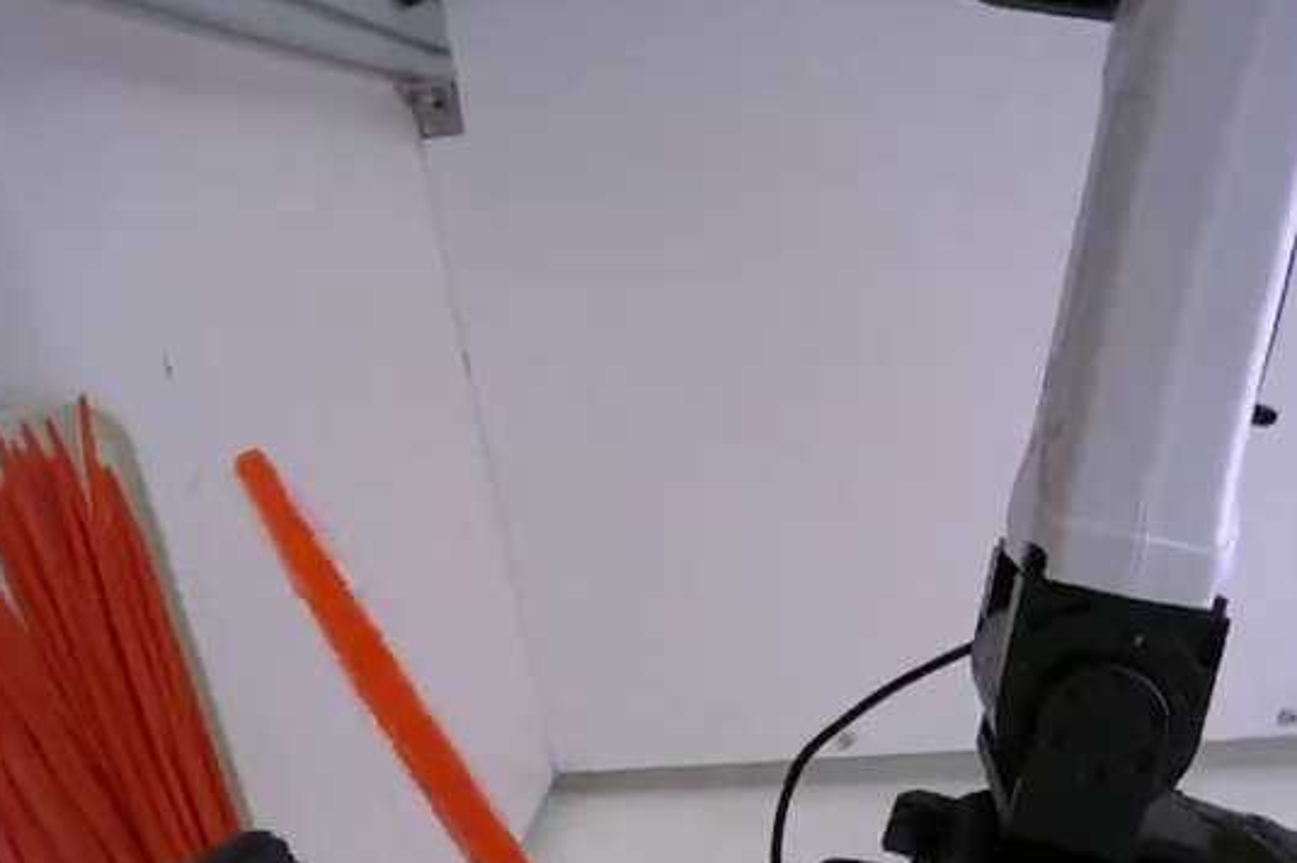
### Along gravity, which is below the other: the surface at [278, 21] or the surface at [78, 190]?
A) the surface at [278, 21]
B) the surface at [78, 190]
B)

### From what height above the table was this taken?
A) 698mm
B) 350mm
B)

